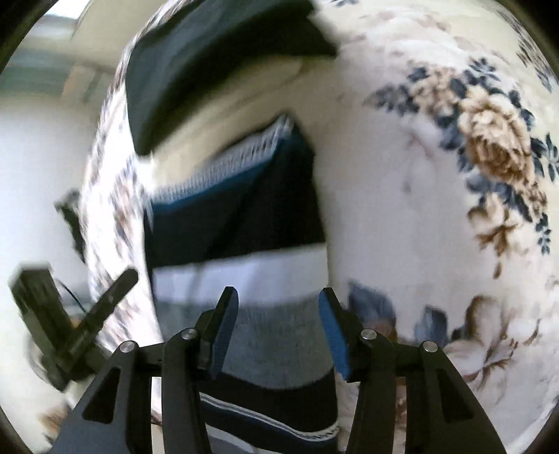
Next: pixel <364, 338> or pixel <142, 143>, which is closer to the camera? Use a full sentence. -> Between pixel <364, 338> and pixel <142, 143>, the lens is nearest to pixel <364, 338>.
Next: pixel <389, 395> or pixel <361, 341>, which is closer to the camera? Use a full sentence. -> Between pixel <389, 395> and pixel <361, 341>, the lens is nearest to pixel <389, 395>.
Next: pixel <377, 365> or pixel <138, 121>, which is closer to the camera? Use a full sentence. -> Between pixel <377, 365> and pixel <138, 121>, the lens is nearest to pixel <377, 365>.
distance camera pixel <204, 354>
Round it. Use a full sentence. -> Pixel <204, 354> sits 7 centimetres from the camera.
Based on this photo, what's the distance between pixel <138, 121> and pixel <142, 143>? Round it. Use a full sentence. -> As the crow flies, pixel <138, 121> to pixel <142, 143> is 4 centimetres.
